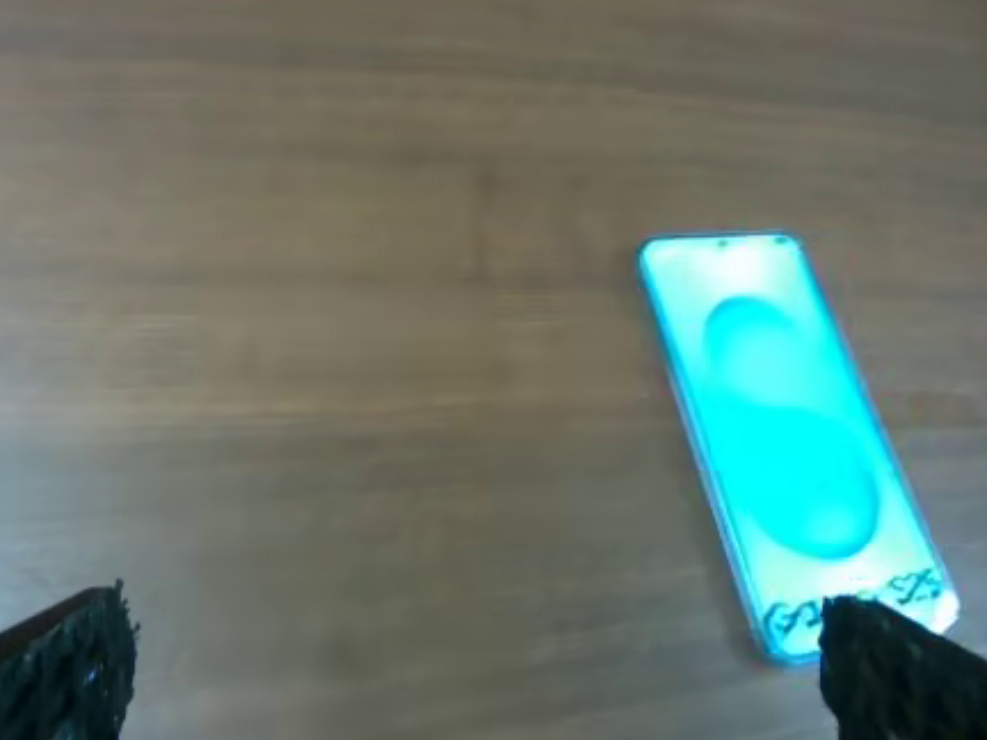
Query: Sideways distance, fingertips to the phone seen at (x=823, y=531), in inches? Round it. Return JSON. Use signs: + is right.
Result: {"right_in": 4}
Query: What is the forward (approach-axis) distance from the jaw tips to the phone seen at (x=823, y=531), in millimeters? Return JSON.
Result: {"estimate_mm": 114}
